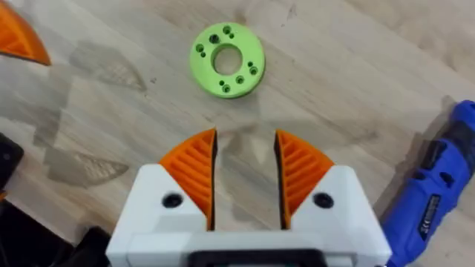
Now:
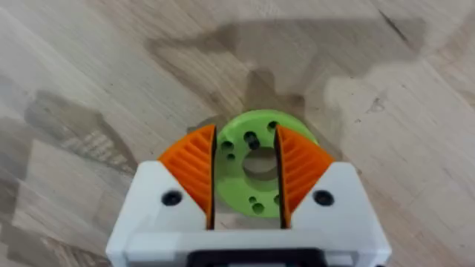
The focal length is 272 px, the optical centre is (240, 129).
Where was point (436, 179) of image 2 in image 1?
[345, 57]
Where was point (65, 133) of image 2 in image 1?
[95, 68]
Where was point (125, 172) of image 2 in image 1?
[135, 89]
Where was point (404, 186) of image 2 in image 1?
[325, 66]
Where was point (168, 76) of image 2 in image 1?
[159, 17]
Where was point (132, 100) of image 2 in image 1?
[138, 37]
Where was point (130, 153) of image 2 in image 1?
[138, 74]
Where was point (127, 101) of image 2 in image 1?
[135, 38]
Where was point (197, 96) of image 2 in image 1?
[178, 27]
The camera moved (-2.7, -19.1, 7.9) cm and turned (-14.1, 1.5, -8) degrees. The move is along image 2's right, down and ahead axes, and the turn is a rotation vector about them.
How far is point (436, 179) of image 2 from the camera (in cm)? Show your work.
Match in image 1: (345, 57)
Lens distortion: small
With the camera's turn undone = (345, 57) rotated by (14.1, -1.5, 8) degrees = (361, -3)
Shift in y = -3 - 179 = -182 px
Pixels from centre = -3 - 129 = -132 px
Depth = (focal length * move down - pixels from centre * move ahead) / shift = (272 * (-19.1) - (-132) * 7.9) / (-182) = (-5195.2 - (-1042.8)) / (-182) = -4152.4 / (-182) = 22.8 cm
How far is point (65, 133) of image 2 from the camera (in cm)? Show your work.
Match in image 1: (95, 68)
Lens distortion: small
With the camera's turn undone = (95, 68) rotated by (14.1, -1.5, 8) degrees = (86, -33)
Shift in y = -33 - 133 = -166 px
Pixels from centre = -33 - 129 = -162 px
Depth = (focal length * move down - pixels from centre * move ahead) / shift = (272 * (-19.1) - (-162) * 7.9) / (-166) = (-5195.2 - (-1279.8)) / (-166) = -3915.4 / (-166) = 23.6 cm
